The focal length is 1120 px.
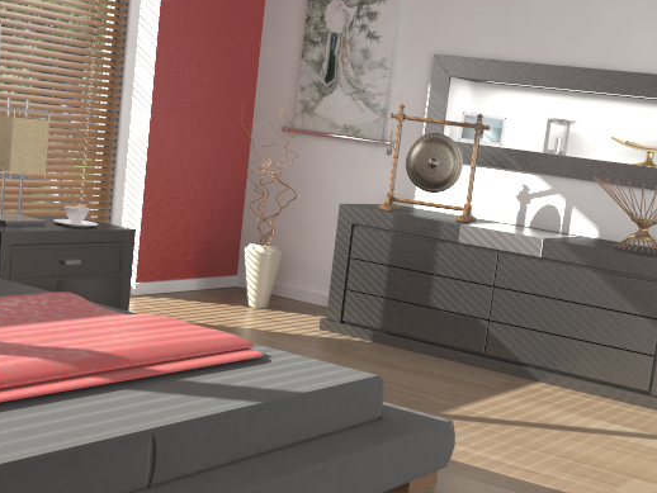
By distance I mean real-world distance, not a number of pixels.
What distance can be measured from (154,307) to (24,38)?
135cm

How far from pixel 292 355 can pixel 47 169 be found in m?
2.55

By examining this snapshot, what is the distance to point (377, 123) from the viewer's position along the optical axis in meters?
5.82

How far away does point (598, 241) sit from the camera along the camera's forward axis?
4.94m

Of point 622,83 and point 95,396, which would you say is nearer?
point 95,396

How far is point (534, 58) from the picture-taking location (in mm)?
5334

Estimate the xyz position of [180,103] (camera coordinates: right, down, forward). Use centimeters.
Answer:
(-74, -72, 580)

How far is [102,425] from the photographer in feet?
7.73

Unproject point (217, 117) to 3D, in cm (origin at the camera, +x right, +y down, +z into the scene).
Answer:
(-58, -68, 605)

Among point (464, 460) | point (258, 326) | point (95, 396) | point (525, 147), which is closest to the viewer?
point (95, 396)

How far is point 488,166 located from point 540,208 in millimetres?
344

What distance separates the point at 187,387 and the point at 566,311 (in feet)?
7.71

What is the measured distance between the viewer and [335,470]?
2684 mm

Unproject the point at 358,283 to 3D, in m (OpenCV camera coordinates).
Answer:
(0.14, 0.17, 5.26)

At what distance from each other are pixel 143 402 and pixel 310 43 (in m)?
3.77

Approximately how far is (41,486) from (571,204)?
11.8 feet

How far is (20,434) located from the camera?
7.35ft

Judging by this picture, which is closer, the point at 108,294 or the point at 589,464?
the point at 589,464

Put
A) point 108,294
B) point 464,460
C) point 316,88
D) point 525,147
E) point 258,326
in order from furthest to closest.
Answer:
point 316,88 → point 525,147 → point 258,326 → point 108,294 → point 464,460

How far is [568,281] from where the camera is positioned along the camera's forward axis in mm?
4663

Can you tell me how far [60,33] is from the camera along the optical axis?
5.33m

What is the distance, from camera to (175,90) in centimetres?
576
